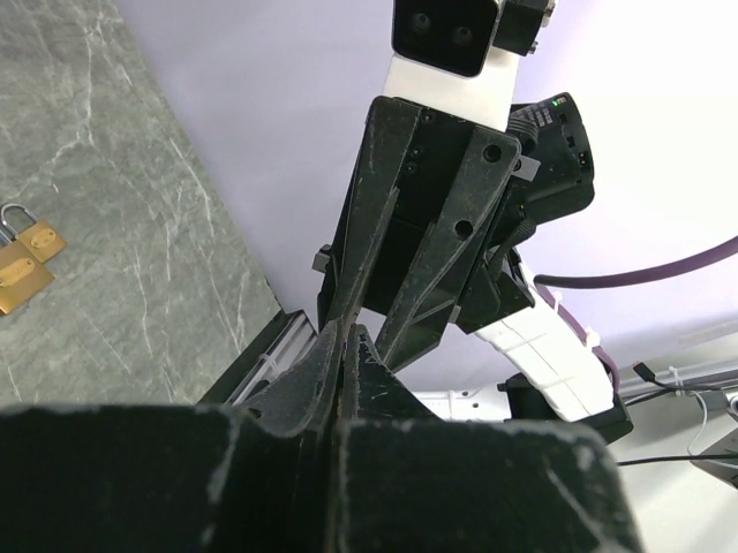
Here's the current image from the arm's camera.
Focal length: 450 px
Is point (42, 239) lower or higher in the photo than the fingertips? higher
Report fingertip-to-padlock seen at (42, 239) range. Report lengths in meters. 0.403 meters
